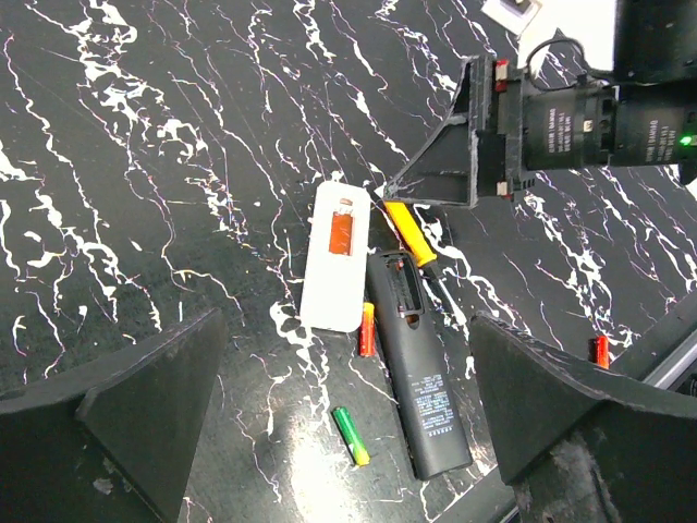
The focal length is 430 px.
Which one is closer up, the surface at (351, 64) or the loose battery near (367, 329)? the loose battery near (367, 329)
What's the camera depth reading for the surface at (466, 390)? 36.3 centimetres
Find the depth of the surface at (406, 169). 33.0 centimetres
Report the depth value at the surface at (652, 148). 26.8 centimetres
